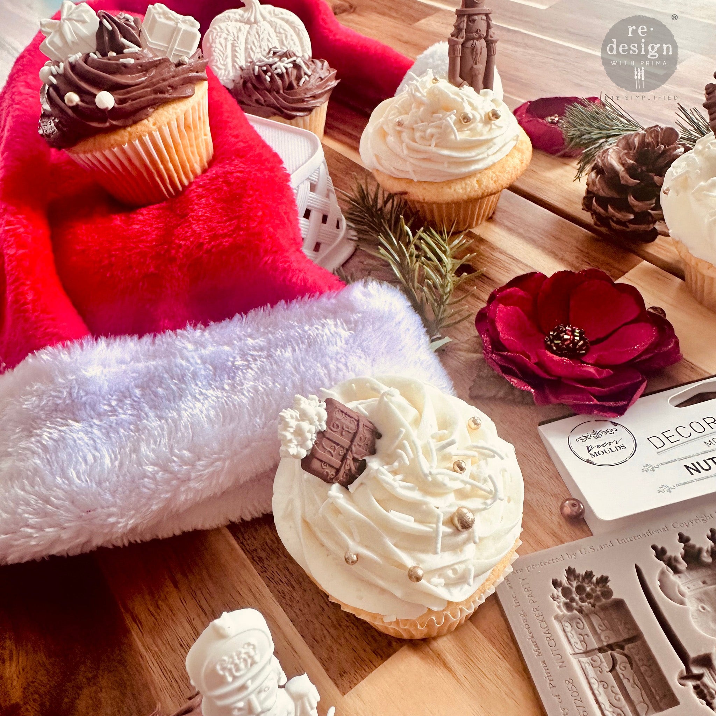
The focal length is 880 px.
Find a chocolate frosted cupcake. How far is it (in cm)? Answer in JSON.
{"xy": [128, 100], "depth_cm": 33.7}
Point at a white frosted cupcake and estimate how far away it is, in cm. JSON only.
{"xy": [397, 502], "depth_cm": 27.8}
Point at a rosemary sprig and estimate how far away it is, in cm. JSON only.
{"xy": [412, 254], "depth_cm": 37.2}
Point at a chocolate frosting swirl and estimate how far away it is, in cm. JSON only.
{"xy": [116, 79], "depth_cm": 33.2}
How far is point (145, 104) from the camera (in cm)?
34.1
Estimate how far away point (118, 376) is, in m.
0.30
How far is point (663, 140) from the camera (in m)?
0.38
